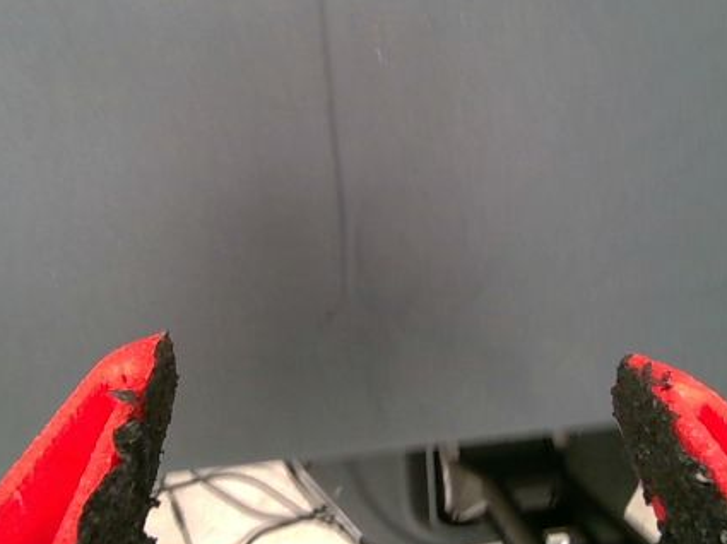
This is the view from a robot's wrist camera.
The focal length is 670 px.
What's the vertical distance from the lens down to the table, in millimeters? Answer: roughly 246 mm
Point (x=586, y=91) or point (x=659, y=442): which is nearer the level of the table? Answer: point (x=586, y=91)
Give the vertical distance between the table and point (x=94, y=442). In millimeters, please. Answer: roughly 177 mm
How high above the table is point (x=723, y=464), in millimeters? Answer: roughly 186 mm
